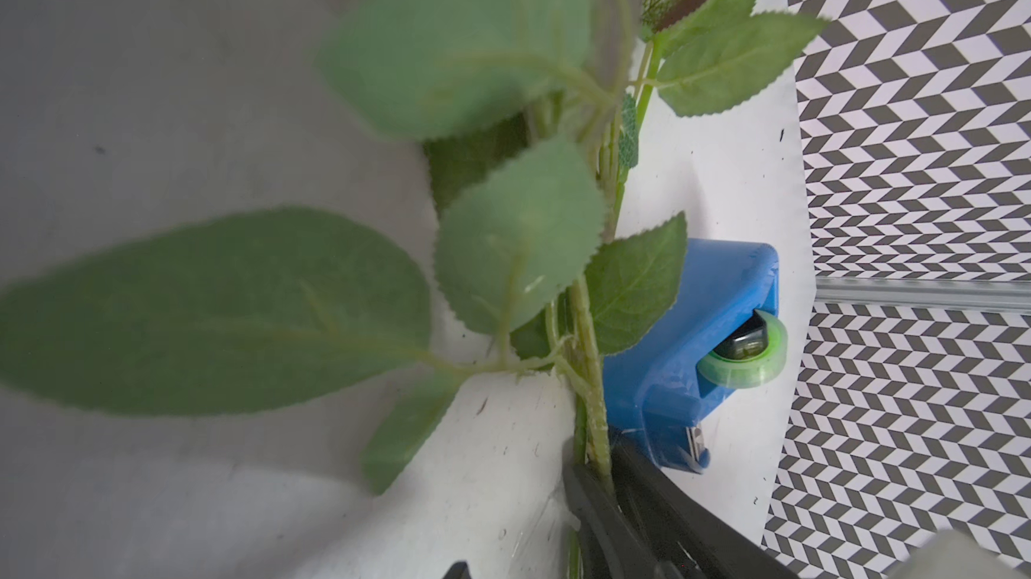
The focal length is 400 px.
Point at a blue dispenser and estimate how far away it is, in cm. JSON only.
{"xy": [658, 392], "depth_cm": 15.9}
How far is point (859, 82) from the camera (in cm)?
36.2
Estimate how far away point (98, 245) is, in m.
0.060
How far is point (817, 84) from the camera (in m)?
0.375
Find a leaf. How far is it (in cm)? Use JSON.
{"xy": [732, 59], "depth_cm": 14.1}
